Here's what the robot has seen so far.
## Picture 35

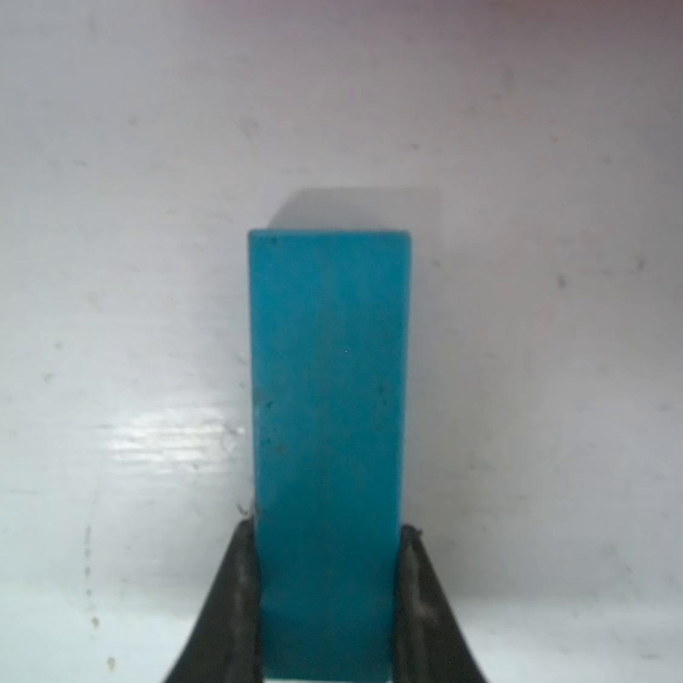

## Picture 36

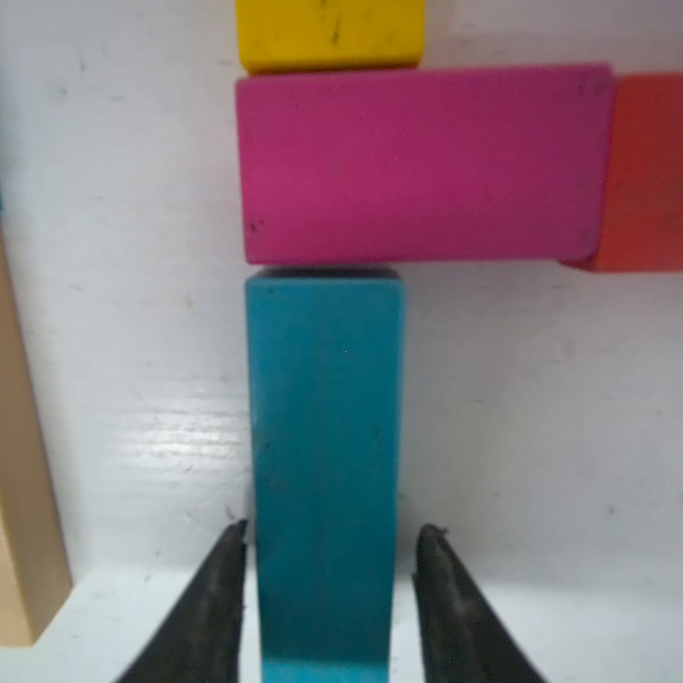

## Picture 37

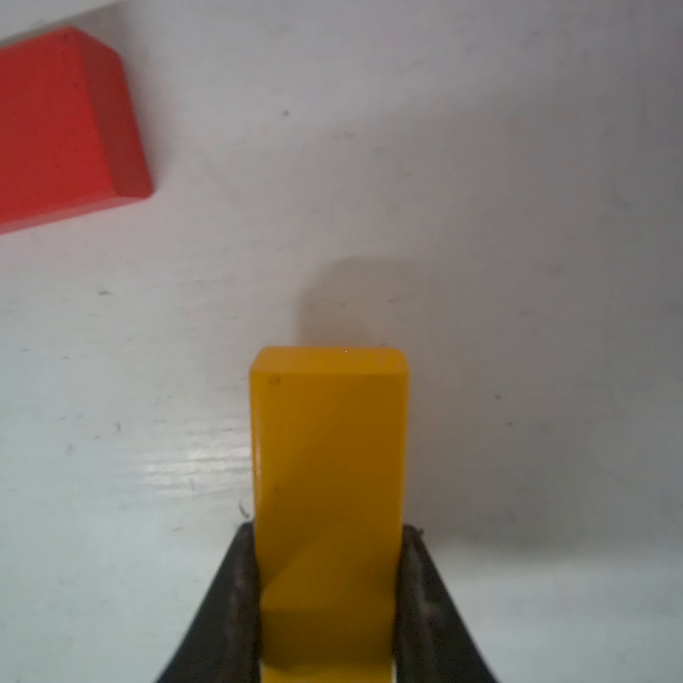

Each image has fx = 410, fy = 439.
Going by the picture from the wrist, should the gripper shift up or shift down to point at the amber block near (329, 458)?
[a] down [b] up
[b]

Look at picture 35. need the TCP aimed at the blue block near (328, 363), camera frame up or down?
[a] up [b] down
[a]

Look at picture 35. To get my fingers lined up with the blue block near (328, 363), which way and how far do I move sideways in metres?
0.004 m to the left

